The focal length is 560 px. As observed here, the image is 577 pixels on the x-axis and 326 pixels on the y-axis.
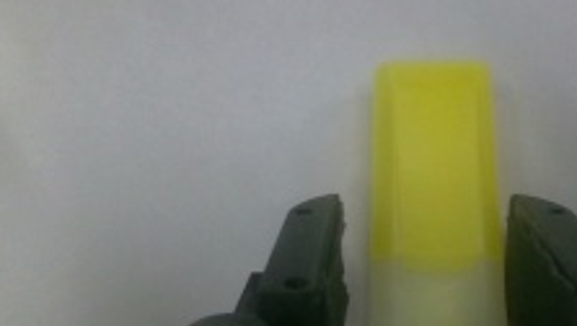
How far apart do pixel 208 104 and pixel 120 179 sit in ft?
0.08

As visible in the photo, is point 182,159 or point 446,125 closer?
point 446,125

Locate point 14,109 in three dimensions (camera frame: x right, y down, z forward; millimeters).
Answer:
(-60, -11, 137)

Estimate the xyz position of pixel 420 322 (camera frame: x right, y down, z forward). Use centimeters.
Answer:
(2.2, 2.7, 9.2)

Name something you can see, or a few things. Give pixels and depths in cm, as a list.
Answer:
- highlighter [435, 179]: 10.0 cm

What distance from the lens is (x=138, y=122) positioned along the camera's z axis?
0.13m

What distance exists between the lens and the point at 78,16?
5.61 inches

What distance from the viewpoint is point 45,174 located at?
130mm

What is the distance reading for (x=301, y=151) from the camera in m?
0.12

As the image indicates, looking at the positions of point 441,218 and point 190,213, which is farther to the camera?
point 190,213

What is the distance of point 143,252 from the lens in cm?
12.0

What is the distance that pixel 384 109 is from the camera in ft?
0.36

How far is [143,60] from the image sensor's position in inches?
5.33

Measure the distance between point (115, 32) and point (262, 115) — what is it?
0.04m

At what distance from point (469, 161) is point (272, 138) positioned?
0.142 ft

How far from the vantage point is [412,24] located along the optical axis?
12.7 cm

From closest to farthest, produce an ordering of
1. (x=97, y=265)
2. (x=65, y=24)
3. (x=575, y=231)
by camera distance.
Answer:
(x=575, y=231)
(x=97, y=265)
(x=65, y=24)

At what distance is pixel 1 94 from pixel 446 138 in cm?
10.1
